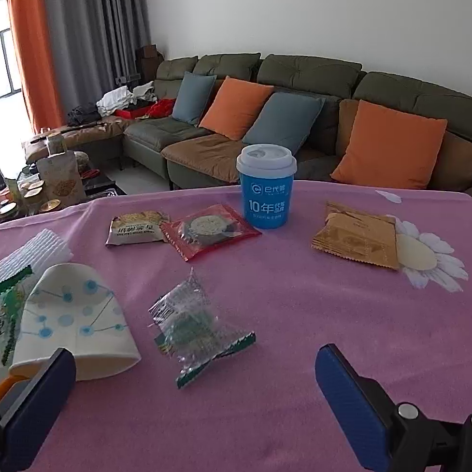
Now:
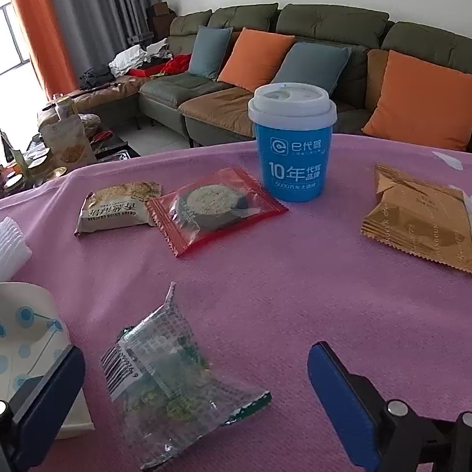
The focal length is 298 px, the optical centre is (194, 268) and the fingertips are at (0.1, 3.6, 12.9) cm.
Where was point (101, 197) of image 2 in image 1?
[125, 220]
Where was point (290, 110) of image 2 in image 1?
[265, 165]
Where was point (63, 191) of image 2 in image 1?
[89, 214]
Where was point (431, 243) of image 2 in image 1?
[362, 251]
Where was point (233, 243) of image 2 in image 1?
[225, 253]
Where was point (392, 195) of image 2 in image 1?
[334, 221]
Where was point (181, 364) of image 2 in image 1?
[203, 308]
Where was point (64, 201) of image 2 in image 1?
[92, 221]
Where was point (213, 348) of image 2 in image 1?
[215, 313]
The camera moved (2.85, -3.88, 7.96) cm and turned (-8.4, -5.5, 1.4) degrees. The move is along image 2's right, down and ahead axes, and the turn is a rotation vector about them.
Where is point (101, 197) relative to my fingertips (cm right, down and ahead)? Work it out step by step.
Match in image 1: (125, 220)
Lens distortion: small
With the camera's turn undone = (125, 220) rotated by (8.4, 5.5, -1.4) degrees = (151, 176)
Disparity in x = 151 − 101 = 50 px
Pixels from centre = 151 − 194 = -43 px
Depth = (focal length × move right − pixels from centre × move ahead) ÷ disparity = (298 × 2.85 − (-43) × 7.96) ÷ 50 = (849.3 − (-342.28)) ÷ 50 = 1191.58 ÷ 50 = 23.8 cm
Right of the camera ≈ -7.9 cm
Down from the camera ≈ -6.0 cm
Offset = (right, down, depth) − fingertips = (-7.9, -6.0, 23.8) − (0.1, 3.6, 12.9) = (-8.0, -9.6, 10.9) cm
Between the fingers? no
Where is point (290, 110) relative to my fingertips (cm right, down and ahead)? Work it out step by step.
Match in image 1: (265, 165)
Lens distortion: too large to triangulate
Depth by eye ≈ 15.7 cm
Right of the camera ≈ 5.9 cm
Down from the camera ≈ -9.7 cm
Offset = (right, down, depth) − fingertips = (5.9, -9.7, 15.7) − (0.1, 3.6, 12.9) = (5.8, -13.3, 2.8) cm
Between the fingers? no
